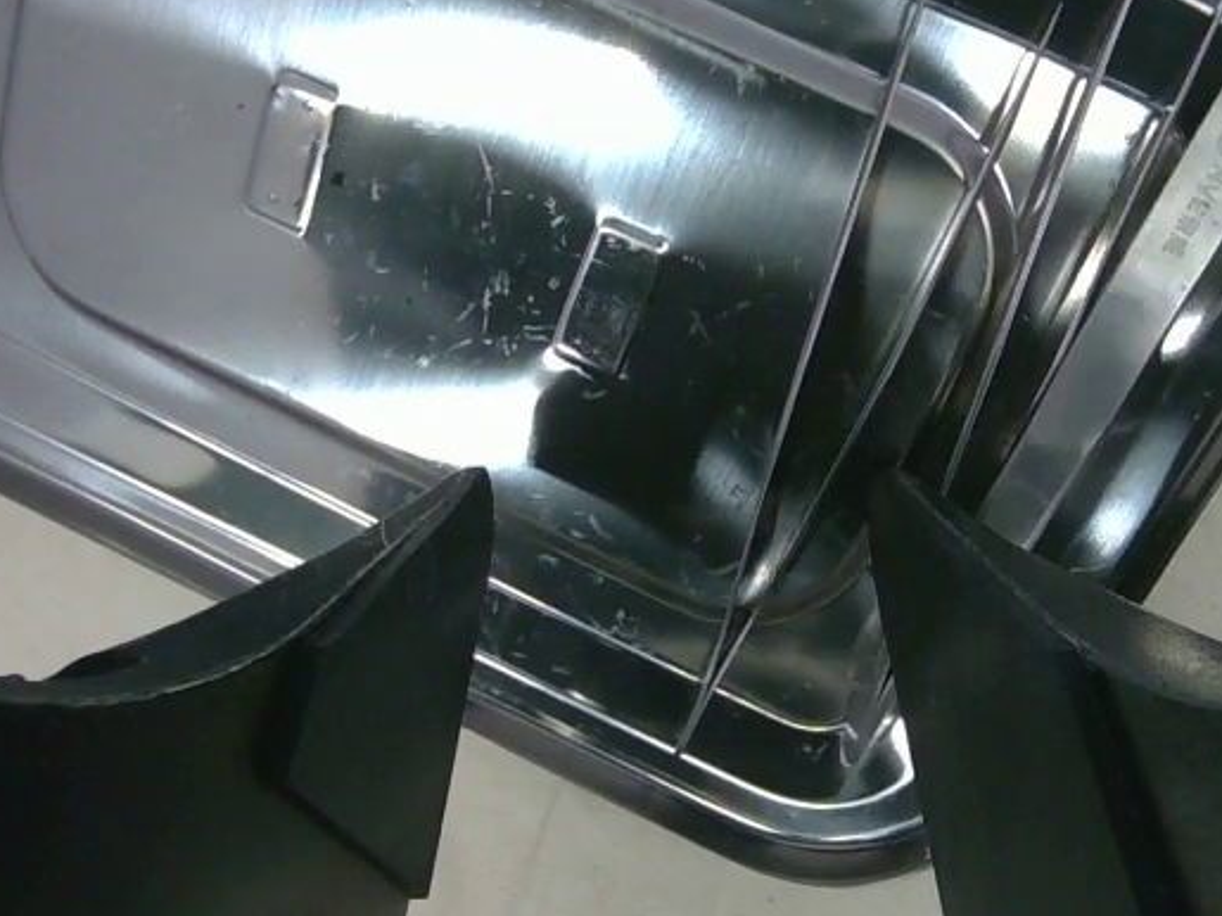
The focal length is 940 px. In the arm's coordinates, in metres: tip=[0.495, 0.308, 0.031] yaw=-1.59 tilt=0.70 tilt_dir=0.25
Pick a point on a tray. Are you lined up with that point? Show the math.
Tray: at (385, 84)
Where the gripper would land if lowered straight down: (688, 482)
Gap right in the image: about -0.048 m
Gap up in the image: about 0.064 m
Image right, in the arm's axes = (cos(yaw), sin(yaw)) = (cos(-1.59), sin(-1.59)) = (-0.019, -1.000)
Image up, in the arm's axes = (-sin(yaw), cos(yaw)) = (1.000, -0.019)
Move = gap right * image right + gap up * image up = -0.048 * (-0.019, -1.000) + 0.064 * (1.000, -0.019) = (0.065, 0.047) m
Goal = tip + move = (0.495, 0.308) + (0.065, 0.047) = (0.560, 0.355) m
Distance to move = sqrt(0.065^2 + 0.047^2) = 0.080 m
Lined up (within 0.02 m)? 0.080 >= 0.02, so no
